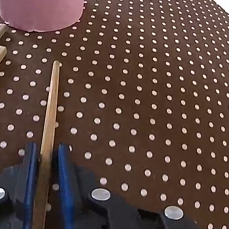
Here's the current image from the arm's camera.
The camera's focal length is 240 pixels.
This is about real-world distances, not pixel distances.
> Give an estimate of the distance between the spot at (223, 214) and the spot at (128, 39). A rough figure will do. Spell it out.
One hundred fifty-one millimetres.
> what is distance between the spot at (188, 137) and the spot at (104, 62)
A rough figure will do. Spell it out.
Seventy-nine millimetres.
> Which of the two, the spot at (128, 39) or the spot at (22, 218), is further from the camera?
The spot at (128, 39).
> Tell me the distance between the camera and the spot at (223, 214). A rough figure will do. Spell it out.
One hundred twenty-seven millimetres.
> Estimate the real-world distance between the spot at (59, 153) and the spot at (123, 76). A rough figure will do. Spell it out.
Seventy-eight millimetres.
> Tell me: the spot at (59, 153) or the spot at (188, 137), which is nearer the camera?
The spot at (59, 153).
> is the spot at (123, 76) further away than 100 millimetres from cam
Return a boolean.
True
